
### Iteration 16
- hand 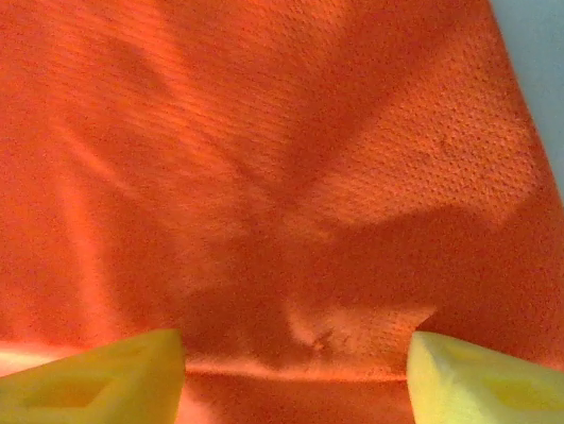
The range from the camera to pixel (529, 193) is 8 centimetres.

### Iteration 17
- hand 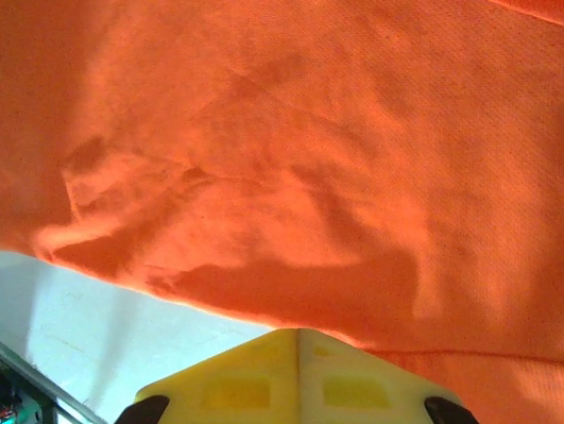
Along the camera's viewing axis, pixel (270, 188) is 22 centimetres out.
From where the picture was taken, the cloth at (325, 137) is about 20 centimetres away.
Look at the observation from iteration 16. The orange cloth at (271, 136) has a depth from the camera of 9 centimetres.

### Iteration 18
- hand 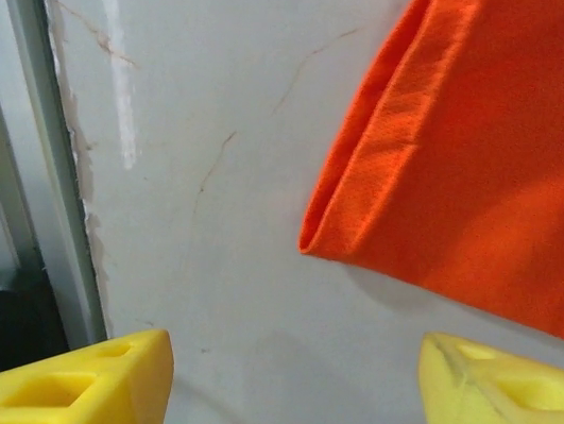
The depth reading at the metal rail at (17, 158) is 12 centimetres.
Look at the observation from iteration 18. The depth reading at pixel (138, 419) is 8 centimetres.

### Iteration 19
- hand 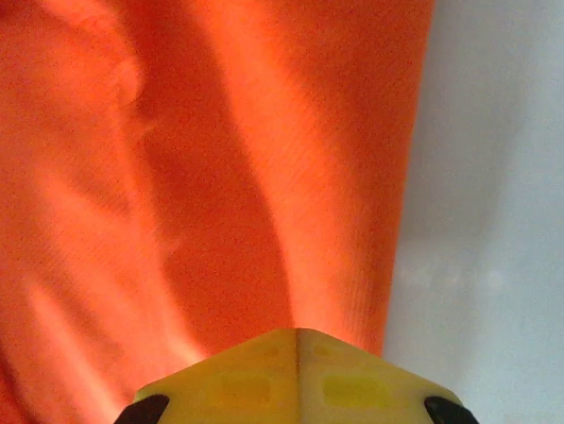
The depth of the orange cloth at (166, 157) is 11 centimetres.
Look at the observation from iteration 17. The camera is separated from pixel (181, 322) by 28 centimetres.
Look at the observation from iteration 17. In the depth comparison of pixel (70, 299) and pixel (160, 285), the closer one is pixel (160, 285).
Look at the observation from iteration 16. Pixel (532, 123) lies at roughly 8 centimetres from the camera.
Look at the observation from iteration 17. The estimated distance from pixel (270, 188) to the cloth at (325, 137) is 4 centimetres.
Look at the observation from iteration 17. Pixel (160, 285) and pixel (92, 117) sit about 13 centimetres from each other.
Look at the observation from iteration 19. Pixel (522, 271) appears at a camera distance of 10 centimetres.
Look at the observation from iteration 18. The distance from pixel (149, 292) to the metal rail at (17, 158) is 6 centimetres.
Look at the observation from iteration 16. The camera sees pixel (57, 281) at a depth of 10 centimetres.
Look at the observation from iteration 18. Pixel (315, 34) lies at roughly 11 centimetres from the camera.
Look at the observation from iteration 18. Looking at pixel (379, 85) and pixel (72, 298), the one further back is pixel (72, 298).
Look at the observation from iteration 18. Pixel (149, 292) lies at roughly 14 centimetres from the camera.
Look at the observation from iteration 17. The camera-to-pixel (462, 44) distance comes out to 16 centimetres.
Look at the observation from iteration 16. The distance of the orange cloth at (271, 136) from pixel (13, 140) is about 6 centimetres.
